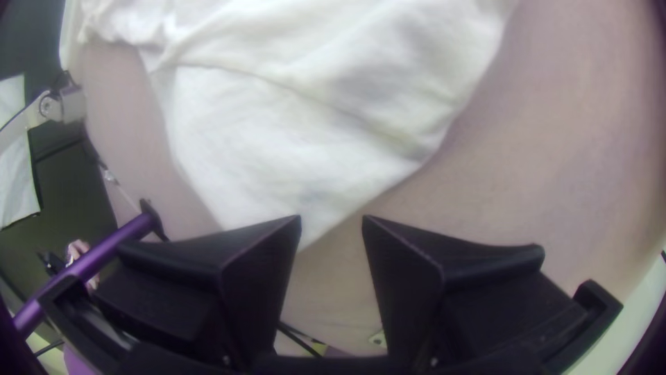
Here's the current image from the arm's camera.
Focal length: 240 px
For the log: distance between pixel <378, 51> and the sleeve at <243, 160>? Use inches. -> 4 in
What's the distance from my viewpoint to pixel <316, 30>? Use inches. -> 4 in
Is the sleeve at <243, 160> at a shallower depth than pixel <439, 135>? -> no
Say the depth of pixel <378, 51>. Use inches. -> 3 in
From where this photo was taken, how far away is pixel <381, 16>? Use inches. -> 3 in
I'd like to know the distance between pixel <531, 226> and pixel <439, 135>. Use inches. -> 3 in
